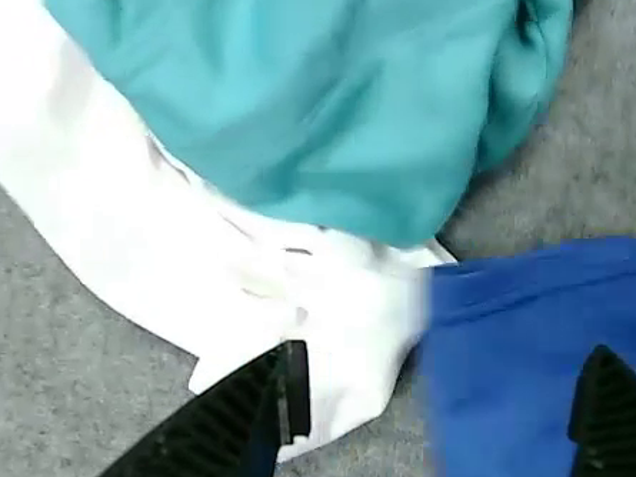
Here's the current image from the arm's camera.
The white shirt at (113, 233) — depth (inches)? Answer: It's roughly 9.0 in from the lens.
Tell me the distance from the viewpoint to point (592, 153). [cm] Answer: It's roughly 25.4 cm from the lens.
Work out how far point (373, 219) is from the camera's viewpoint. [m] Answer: It's 0.220 m away.
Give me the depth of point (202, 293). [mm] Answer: Its depth is about 225 mm.
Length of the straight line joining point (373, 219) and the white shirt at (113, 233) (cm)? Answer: I'd say 9.0 cm.
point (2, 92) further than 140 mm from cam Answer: Yes.
